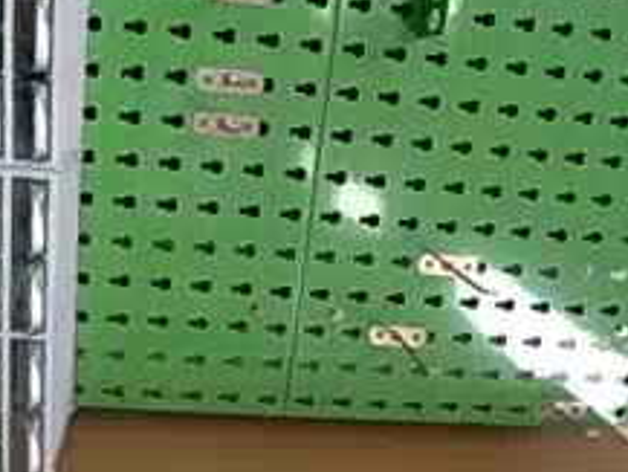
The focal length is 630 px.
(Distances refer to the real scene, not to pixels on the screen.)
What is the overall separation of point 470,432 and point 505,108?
19.55 inches

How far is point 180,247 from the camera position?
32.96 inches

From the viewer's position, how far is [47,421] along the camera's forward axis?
67.1 cm

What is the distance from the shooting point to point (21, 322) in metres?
0.643

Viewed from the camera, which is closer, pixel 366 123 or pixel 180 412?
pixel 366 123

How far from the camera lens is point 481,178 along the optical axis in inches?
35.25

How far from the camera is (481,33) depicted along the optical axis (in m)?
0.839

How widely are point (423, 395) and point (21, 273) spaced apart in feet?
2.036

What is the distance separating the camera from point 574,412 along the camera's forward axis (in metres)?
1.039

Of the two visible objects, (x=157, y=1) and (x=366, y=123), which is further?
(x=366, y=123)

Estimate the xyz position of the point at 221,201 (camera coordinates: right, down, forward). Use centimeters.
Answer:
(-12.5, -4.7, 83.0)

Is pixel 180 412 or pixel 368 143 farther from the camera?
pixel 180 412

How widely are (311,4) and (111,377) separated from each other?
1.889 ft

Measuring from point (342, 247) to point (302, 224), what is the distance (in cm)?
6.8

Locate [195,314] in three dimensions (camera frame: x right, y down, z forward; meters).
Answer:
(-0.168, 0.110, 0.867)

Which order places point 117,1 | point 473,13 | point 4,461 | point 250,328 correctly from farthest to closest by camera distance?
point 250,328
point 473,13
point 117,1
point 4,461

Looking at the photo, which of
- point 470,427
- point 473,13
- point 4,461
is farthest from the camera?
point 470,427

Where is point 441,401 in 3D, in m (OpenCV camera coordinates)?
(0.189, 0.250, 0.987)

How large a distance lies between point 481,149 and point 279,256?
312 mm

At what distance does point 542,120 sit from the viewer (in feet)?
2.918

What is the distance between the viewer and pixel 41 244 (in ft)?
2.028

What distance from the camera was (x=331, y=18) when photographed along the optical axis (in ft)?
2.602

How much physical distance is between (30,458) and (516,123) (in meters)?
0.746
